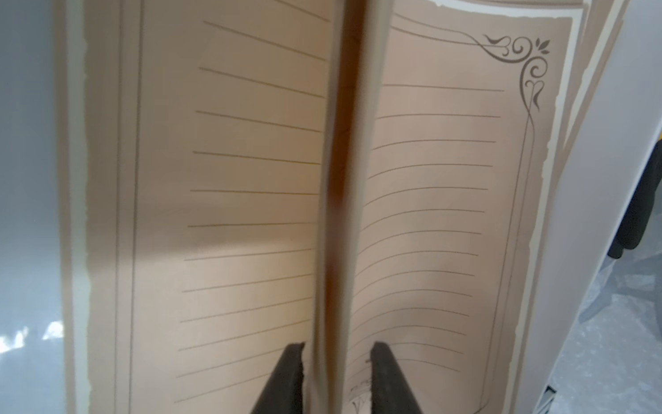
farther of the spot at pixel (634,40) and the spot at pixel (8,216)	The spot at pixel (634,40).
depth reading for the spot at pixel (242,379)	13.7 centimeters.
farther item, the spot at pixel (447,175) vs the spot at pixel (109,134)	The spot at pixel (447,175).
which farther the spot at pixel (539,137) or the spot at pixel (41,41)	The spot at pixel (539,137).
